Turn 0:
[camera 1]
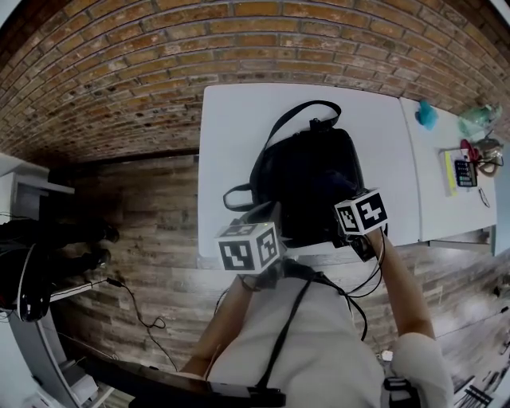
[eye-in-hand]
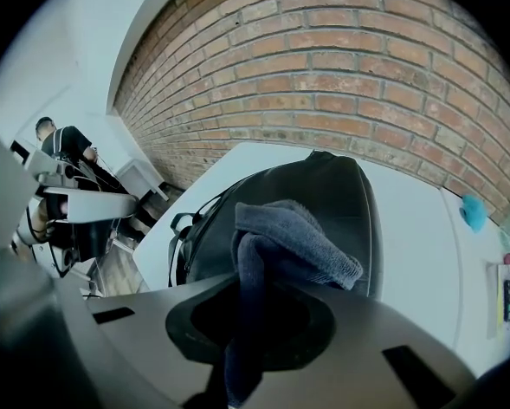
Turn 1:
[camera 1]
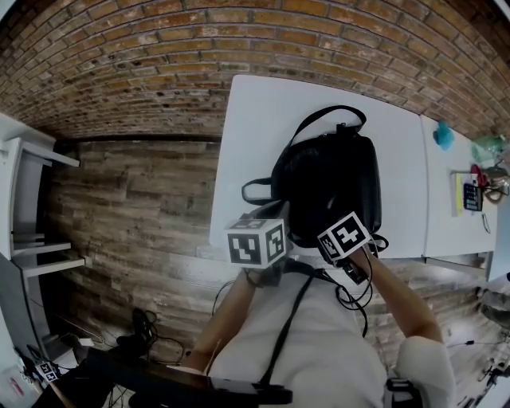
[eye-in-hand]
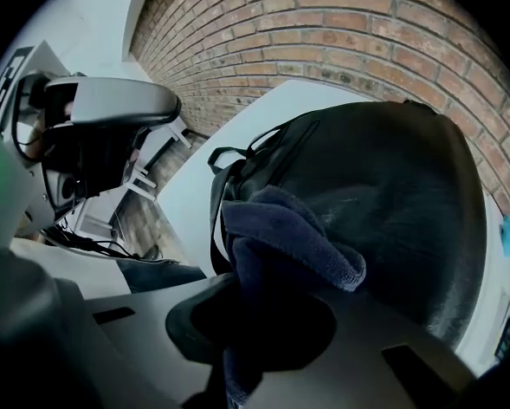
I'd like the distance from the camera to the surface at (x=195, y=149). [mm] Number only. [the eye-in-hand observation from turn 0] 802
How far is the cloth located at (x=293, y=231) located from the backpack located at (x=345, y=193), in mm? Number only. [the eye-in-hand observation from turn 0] 78
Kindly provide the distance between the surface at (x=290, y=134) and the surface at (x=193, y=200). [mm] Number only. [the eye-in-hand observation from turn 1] 213
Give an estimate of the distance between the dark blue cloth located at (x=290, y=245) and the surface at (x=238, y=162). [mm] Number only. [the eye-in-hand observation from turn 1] 138
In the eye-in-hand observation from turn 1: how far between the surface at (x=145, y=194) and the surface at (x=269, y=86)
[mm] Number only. 1672
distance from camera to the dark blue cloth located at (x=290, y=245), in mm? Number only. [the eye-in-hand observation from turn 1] 94
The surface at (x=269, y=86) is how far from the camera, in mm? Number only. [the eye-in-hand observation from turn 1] 463
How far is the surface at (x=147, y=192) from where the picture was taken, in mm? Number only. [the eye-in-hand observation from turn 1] 1335
